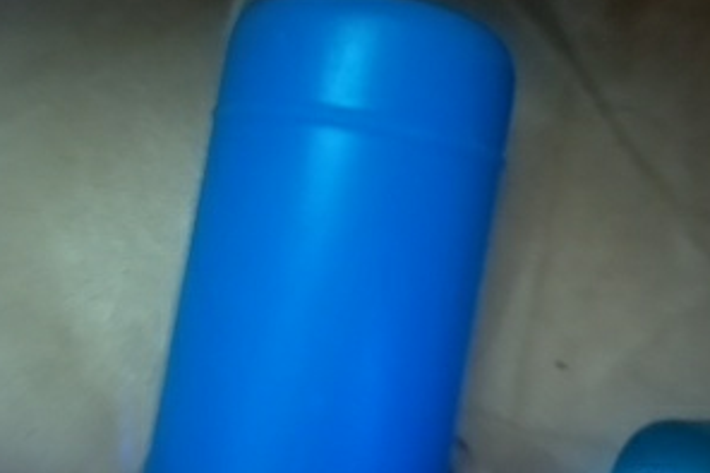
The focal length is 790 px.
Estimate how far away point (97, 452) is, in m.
0.111
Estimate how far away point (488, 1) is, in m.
0.122
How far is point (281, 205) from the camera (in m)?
0.082
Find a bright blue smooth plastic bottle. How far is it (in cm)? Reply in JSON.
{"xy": [298, 471], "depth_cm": 7.9}
